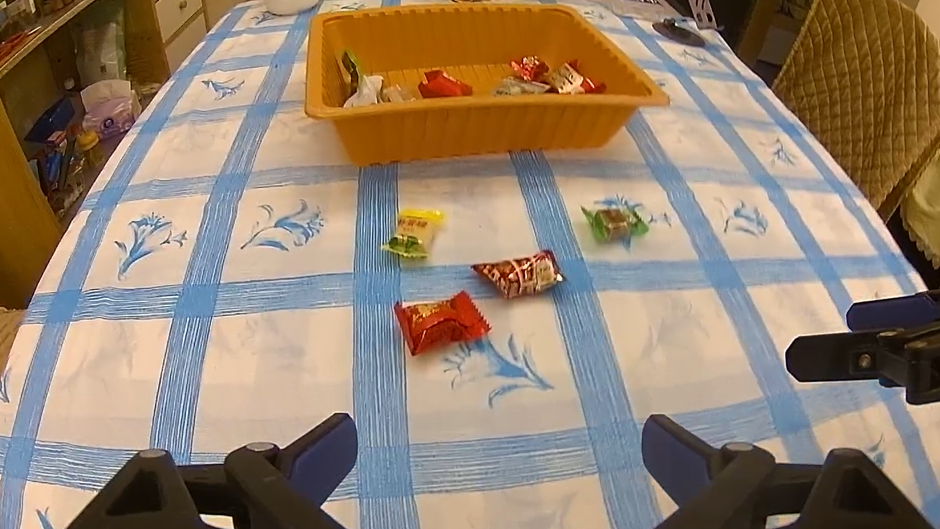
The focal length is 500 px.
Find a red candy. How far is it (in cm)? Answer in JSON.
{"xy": [430, 324], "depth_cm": 25.6}
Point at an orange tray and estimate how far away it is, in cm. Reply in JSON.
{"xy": [474, 42], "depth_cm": 46.3}
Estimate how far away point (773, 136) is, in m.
0.493
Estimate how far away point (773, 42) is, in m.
2.637
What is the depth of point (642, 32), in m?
0.631
